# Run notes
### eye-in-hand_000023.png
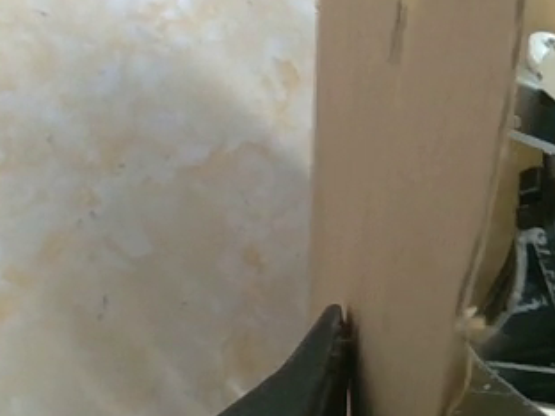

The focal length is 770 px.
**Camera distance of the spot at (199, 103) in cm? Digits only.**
39.3

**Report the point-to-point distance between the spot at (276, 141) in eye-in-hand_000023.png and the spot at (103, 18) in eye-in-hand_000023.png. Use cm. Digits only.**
10.3

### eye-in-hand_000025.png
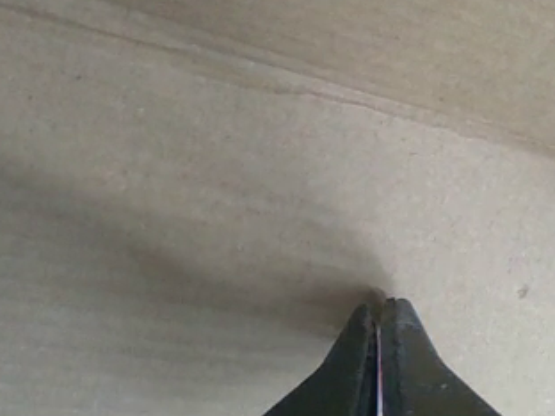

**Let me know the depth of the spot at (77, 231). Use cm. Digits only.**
13.1

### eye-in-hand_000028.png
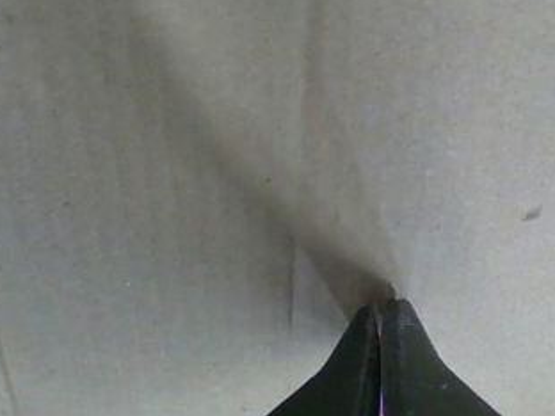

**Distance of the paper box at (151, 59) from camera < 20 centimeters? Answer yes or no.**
Yes.

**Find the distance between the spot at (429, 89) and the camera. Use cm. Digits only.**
12.2

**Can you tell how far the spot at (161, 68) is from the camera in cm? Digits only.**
11.4

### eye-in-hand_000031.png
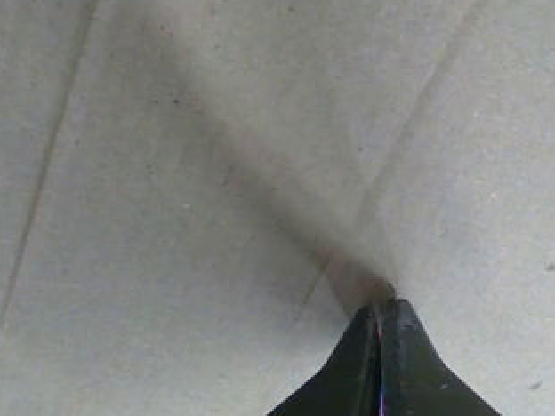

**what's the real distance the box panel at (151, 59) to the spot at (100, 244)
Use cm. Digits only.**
3.4

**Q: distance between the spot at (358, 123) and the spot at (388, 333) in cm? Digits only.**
3.5

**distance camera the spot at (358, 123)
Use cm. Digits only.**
12.4

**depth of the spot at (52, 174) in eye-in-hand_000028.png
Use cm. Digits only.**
12.2

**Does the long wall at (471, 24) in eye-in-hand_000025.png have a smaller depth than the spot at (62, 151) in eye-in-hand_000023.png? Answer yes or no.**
Yes.

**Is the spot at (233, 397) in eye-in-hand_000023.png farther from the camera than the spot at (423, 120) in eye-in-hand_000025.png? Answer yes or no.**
Yes.

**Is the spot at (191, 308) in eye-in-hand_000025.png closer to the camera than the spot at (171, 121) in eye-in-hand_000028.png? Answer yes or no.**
No.

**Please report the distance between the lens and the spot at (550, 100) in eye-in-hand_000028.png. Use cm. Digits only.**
12.6

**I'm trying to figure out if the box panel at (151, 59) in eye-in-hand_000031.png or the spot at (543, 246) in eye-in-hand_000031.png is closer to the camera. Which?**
box panel at (151, 59) in eye-in-hand_000031.png

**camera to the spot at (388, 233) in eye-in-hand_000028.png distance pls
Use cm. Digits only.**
13.8

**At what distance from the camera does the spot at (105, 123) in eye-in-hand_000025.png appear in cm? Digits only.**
12.6

